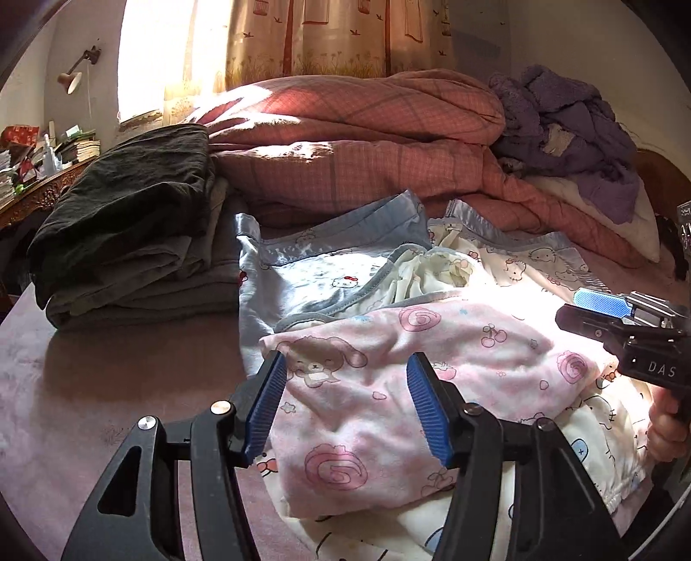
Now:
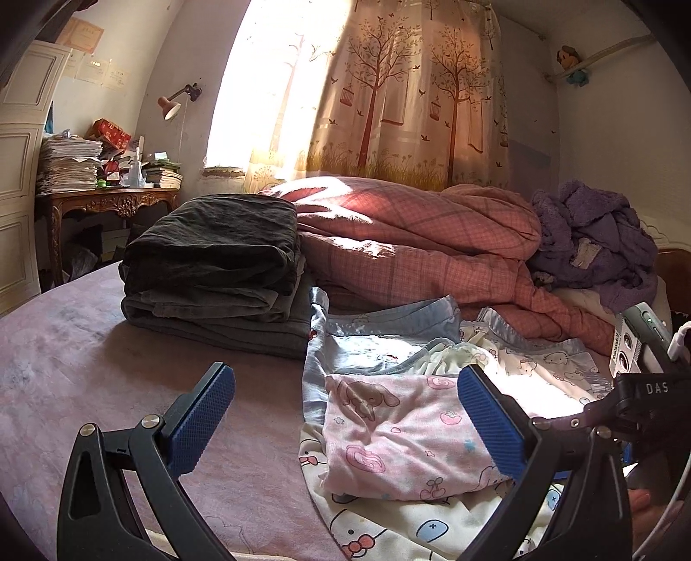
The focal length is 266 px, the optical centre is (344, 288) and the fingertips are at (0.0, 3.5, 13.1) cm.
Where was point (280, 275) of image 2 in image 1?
[185, 215]
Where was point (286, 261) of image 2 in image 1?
[189, 195]
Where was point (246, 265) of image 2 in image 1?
[139, 218]
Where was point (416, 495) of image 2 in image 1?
[416, 495]
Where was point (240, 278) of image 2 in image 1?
[139, 236]
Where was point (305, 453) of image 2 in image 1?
[262, 456]
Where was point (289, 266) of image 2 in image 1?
[197, 199]
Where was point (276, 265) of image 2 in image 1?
[174, 205]
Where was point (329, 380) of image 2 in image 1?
[261, 348]
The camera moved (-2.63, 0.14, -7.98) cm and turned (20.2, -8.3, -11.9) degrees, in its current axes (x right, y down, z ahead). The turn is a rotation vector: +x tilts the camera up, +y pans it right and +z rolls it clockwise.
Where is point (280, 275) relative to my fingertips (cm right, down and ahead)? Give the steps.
In image 1: (185, 215)
Lens distortion: too large to triangulate
Estimated depth ~ 31.1 cm
Right of the camera ~ -7.7 cm
Down from the camera ~ -1.5 cm
Offset = (right, down, depth) - fingertips = (-7.7, -1.5, 31.1) - (0.0, 3.5, 13.1) = (-7.7, -5.0, 18.0) cm
Is that point where the fingertips would close? no
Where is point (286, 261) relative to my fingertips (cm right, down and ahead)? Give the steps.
In image 1: (189, 195)
Lens distortion: too large to triangulate
Estimated depth ~ 31.0 cm
Right of the camera = (x - centre x) * depth / focal length = (286 - 344) * 31.0 / 266 = -6.8 cm
Down from the camera = (y - centre y) * depth / focal length = (261 - 288) * 31.0 / 266 = -3.1 cm
Offset = (right, down, depth) - fingertips = (-6.8, -3.1, 31.0) - (0.0, 3.5, 13.1) = (-6.8, -6.6, 17.9) cm
Is that point where the fingertips would close? no
